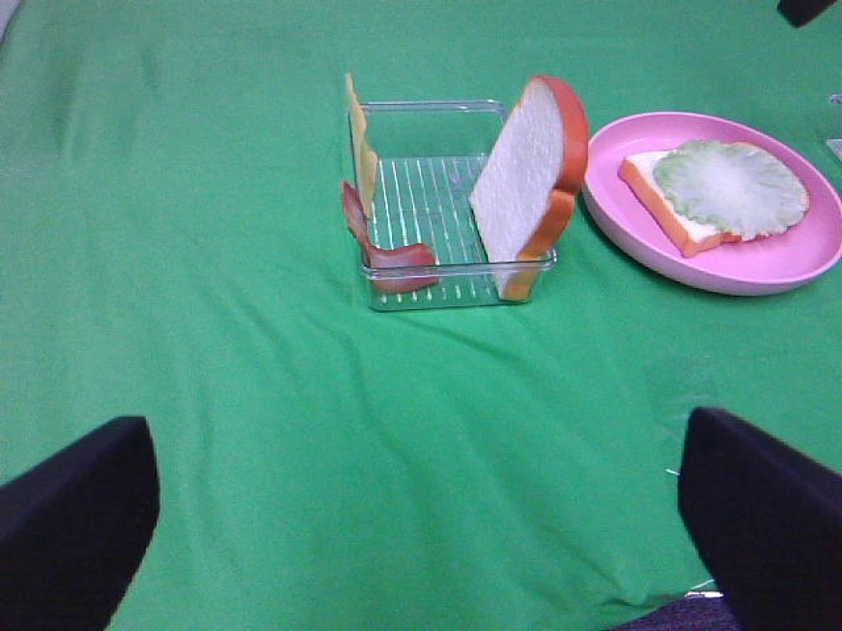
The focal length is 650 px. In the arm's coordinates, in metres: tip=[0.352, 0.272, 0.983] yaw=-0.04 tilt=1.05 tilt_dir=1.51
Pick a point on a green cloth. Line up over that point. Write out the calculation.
Green cloth: pixel (442, 467)
Going straight down, the gripper lands: below the picture
Error right in the picture ≈ 0.031 m
Error up in the picture ≈ 0.109 m
Picture right, in the arm's axes = (cos(yaw), sin(yaw)) = (cos(-0.04), sin(-0.04)) = (0.999, -0.040)
Picture up, in the arm's axes = (-sin(yaw), cos(yaw)) = (0.040, 0.999)
Move = error right · picture right + error up · picture up = 0.031 · (0.999, -0.040) + 0.109 · (0.040, 0.999) = (0.035, 0.108) m
Target = tip + move = (0.352, 0.272) + (0.035, 0.108) = (0.387, 0.380) m
Length of the move = √(0.035² + 0.108²) = 0.114 m
Lined up to begin with (within 0.02 m)? 0.114 ≥ 0.02, so no
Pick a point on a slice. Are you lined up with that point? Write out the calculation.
Slice: pixel (530, 180)
Going straight down, the gripper lands: below the picture
Error right in the picture ≈ 0.085 m
Error up in the picture ≈ 0.276 m
Picture right, in the arm's axes = (cos(yaw), sin(yaw)) = (cos(-0.04), sin(-0.04)) = (0.999, -0.040)
Picture up, in the arm's axes = (-sin(yaw), cos(yaw)) = (0.040, 0.999)
Move = error right · picture right + error up · picture up = 0.085 · (0.999, -0.040) + 0.276 · (0.040, 0.999) = (0.096, 0.272) m
Target = tip + move = (0.352, 0.272) + (0.096, 0.272) = (0.448, 0.544) m
Length of the move = √(0.096² + 0.272²) = 0.288 m
Lined up (within 0.02 m)? 0.288 ≥ 0.02, so no
